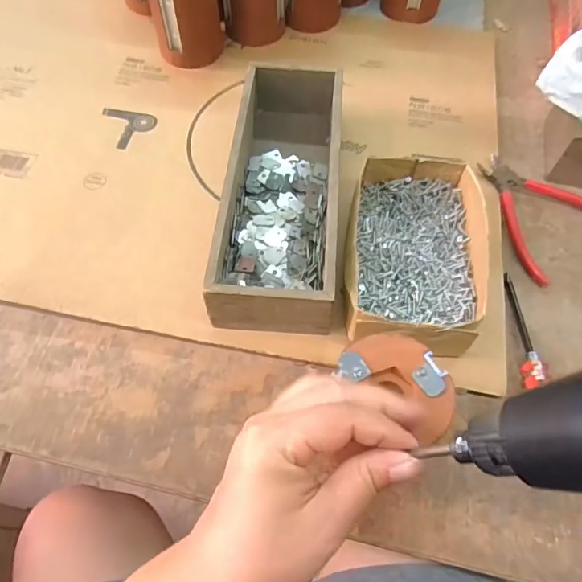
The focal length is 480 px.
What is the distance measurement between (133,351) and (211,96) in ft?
1.054

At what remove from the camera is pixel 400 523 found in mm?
348

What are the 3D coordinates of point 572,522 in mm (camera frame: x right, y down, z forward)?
(207, 170, 350)

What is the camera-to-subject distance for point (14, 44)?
23.51 inches

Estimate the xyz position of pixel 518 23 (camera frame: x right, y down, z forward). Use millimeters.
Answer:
(313, -368, 655)

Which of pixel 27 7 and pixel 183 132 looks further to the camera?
pixel 27 7

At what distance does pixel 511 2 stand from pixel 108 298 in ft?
2.257

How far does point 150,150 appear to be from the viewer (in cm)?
51.8

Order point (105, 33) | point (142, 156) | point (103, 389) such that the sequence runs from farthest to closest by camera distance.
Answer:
point (105, 33), point (142, 156), point (103, 389)

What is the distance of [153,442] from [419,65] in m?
0.544

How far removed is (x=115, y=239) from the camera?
44.7 centimetres

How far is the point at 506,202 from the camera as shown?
0.484 meters

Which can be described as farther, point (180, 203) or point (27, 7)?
point (27, 7)

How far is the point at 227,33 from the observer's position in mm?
616

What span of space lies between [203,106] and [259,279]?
259mm

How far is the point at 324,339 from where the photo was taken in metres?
0.409

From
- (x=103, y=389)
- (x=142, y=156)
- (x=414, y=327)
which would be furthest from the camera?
(x=142, y=156)

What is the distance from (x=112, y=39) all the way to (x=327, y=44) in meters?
0.276

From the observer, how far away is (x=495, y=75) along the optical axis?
1.962ft

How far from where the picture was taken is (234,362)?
409 mm

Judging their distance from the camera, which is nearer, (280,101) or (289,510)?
(289,510)

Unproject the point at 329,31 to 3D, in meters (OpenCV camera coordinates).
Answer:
(0.051, -0.345, 0.634)

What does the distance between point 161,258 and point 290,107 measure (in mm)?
233
